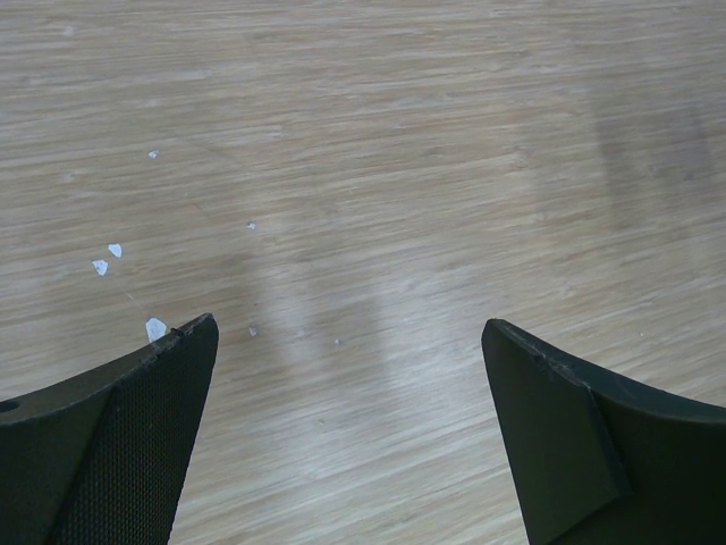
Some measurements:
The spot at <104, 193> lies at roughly 21.7 cm from the camera.
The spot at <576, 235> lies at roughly 28.8 cm from the camera.
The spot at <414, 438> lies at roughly 24.8 cm from the camera.
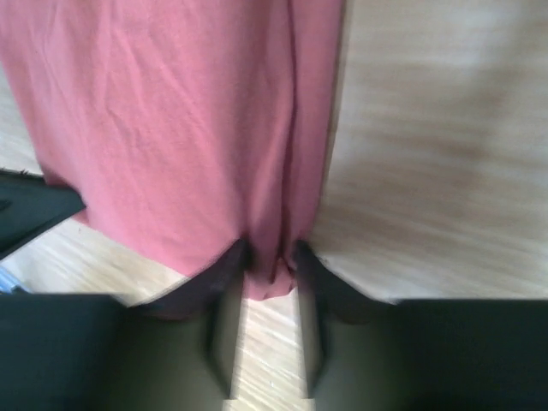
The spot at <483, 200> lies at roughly 10.2 cm from the camera.
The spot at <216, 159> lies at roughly 14.2 cm from the camera.
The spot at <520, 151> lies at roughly 9.1 cm from the camera.
